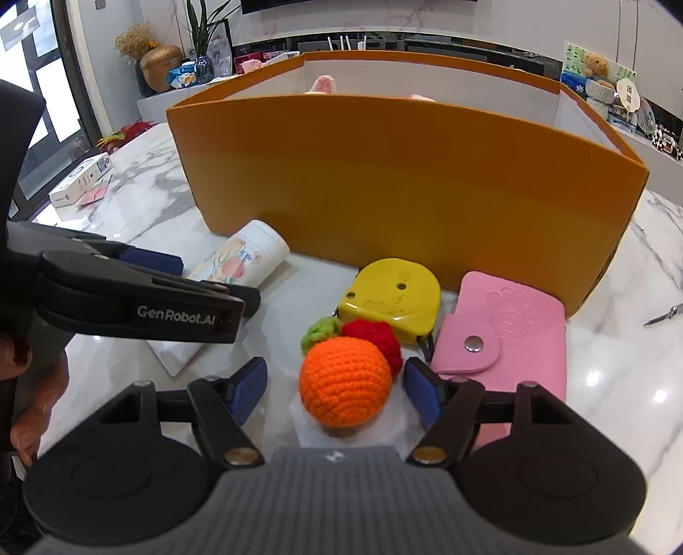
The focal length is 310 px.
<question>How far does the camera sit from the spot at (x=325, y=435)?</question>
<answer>14.7 cm.</answer>
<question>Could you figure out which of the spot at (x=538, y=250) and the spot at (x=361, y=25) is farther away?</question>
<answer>The spot at (x=361, y=25).</answer>
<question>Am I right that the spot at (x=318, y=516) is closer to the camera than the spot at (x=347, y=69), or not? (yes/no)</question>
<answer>Yes.</answer>
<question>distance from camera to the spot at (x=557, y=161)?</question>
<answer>11.2 cm.</answer>
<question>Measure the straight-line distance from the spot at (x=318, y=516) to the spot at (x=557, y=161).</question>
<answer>15.6 cm.</answer>
